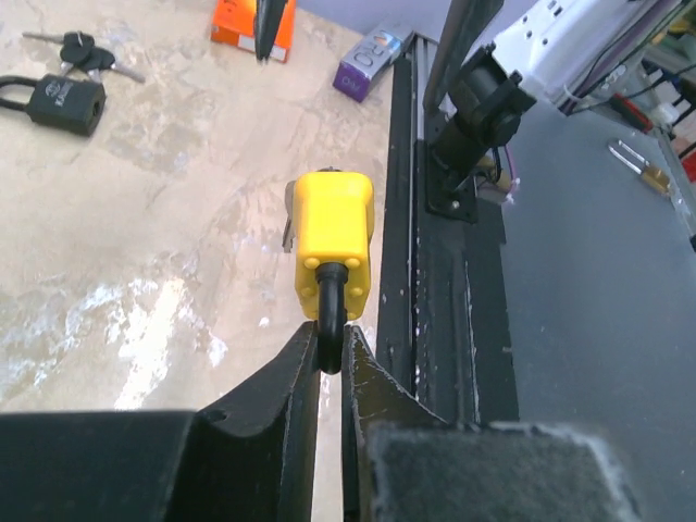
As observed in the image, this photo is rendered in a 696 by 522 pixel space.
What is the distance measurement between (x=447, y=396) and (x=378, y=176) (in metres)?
0.269

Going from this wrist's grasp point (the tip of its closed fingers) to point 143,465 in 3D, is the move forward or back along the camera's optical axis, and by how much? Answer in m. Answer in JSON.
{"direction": "back", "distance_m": 0.116}

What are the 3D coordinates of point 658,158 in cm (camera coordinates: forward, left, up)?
(81.3, -58.9, 20.6)

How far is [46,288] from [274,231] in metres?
0.195

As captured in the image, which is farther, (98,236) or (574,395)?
(574,395)

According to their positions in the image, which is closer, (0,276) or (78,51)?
(0,276)

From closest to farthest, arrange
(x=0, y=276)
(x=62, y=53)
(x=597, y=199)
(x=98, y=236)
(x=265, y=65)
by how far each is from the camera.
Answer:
(x=0, y=276) < (x=98, y=236) < (x=62, y=53) < (x=265, y=65) < (x=597, y=199)

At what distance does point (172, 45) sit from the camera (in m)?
0.507

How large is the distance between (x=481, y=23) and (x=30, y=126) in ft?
1.353

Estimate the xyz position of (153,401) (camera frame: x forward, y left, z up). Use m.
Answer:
(0.311, 0.149, -0.102)

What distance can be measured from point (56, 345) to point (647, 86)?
47.71 inches

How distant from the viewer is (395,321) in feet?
1.395

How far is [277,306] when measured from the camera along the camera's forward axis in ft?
1.266

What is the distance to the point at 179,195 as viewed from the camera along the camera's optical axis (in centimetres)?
40.7

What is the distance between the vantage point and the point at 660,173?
75.0 cm

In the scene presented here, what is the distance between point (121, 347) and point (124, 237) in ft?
0.328

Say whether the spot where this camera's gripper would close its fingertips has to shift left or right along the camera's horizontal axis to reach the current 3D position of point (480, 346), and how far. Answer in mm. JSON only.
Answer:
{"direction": "right", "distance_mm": 137}

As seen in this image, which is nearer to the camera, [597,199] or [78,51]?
[78,51]

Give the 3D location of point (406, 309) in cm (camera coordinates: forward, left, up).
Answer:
(43.8, -5.3, -4.6)

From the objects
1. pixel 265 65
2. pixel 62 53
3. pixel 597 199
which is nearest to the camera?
pixel 62 53

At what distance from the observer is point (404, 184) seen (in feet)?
1.744

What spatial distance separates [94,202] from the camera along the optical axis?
1.221 feet

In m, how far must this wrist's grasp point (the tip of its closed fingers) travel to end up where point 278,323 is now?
0.239

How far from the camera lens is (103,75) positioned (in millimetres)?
447

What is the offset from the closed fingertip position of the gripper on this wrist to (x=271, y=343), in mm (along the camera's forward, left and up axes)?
(218, 64, -44)

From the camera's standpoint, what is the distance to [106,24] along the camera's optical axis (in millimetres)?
485

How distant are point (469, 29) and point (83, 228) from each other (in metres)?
0.340
